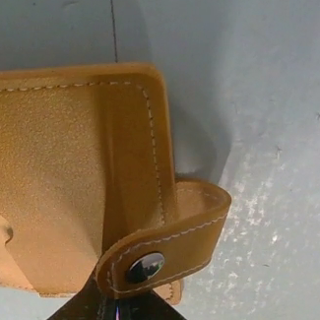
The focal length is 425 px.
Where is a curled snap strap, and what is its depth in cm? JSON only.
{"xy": [162, 250], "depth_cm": 9.7}
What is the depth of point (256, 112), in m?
0.097
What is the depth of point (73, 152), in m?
0.108
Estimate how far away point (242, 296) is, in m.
0.155
